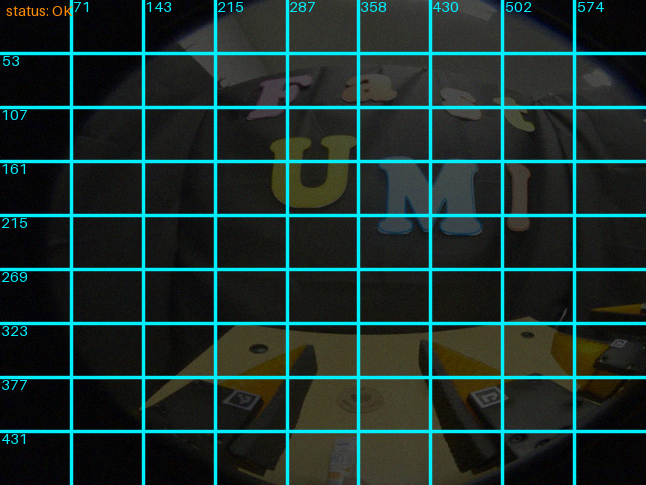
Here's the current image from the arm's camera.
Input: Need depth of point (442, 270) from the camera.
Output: 72.4 cm
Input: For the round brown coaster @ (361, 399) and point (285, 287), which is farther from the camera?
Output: point (285, 287)
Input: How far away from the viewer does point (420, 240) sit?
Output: 74.3 cm
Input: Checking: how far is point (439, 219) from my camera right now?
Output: 73.4 cm
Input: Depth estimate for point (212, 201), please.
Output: 89.5 cm
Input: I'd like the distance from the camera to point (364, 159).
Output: 79.2 cm
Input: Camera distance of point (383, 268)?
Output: 76.3 cm
